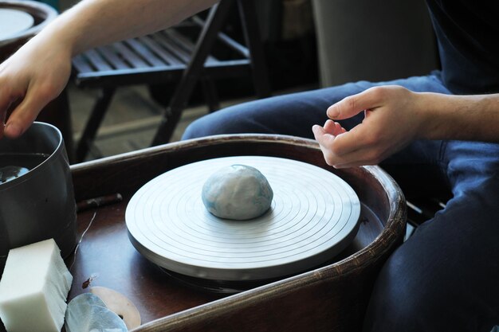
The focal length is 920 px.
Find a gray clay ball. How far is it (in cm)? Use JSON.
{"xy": [237, 193], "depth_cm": 116.0}
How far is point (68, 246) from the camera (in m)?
1.181
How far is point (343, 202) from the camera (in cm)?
120.8
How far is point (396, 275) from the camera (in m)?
1.099
